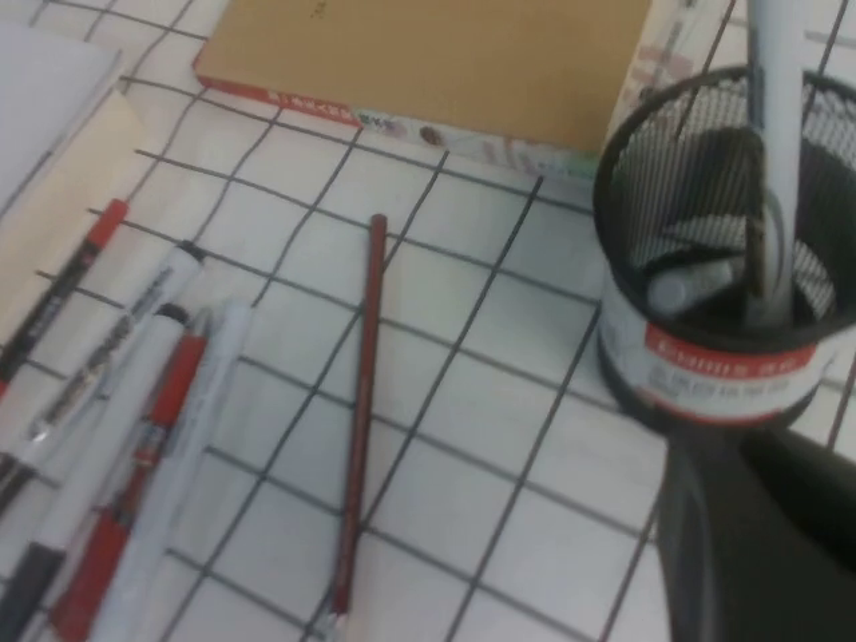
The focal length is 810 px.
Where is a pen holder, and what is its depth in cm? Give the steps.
Position in the image: (676, 186)
Edge pixels: (724, 70), (724, 425)
Size in the image = 425 − 70 = 355 px
Real size ≈ 11.6 cm
Depth = focal length × real size ÷ size in the image = 810 × 11.6 ÷ 355 = 26.5 cm
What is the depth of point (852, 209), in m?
0.257
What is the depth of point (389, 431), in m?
0.327
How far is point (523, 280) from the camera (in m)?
0.348
